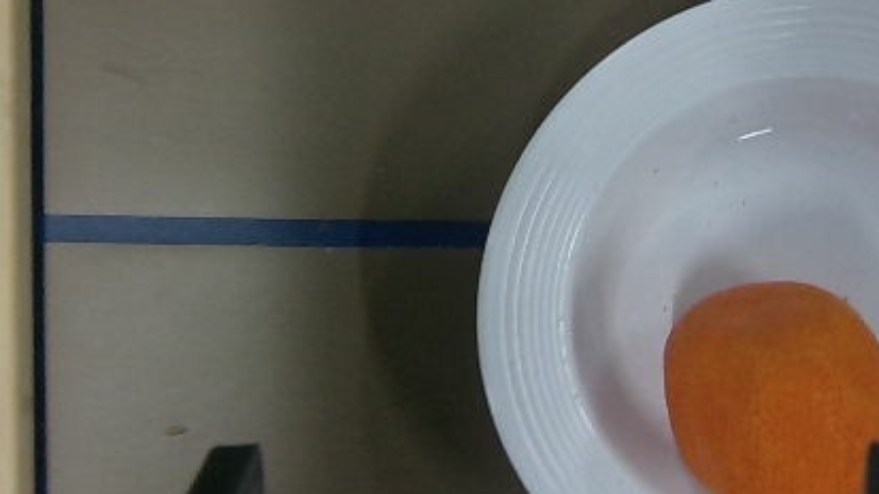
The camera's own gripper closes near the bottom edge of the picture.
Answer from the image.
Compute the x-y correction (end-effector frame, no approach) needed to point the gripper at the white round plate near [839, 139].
right 11.6 cm and up 2.7 cm

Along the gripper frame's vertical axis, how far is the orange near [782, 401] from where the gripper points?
down 4.7 cm

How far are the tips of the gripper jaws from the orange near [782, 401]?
16.9 cm

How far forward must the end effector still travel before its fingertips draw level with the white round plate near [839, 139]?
20.1 cm

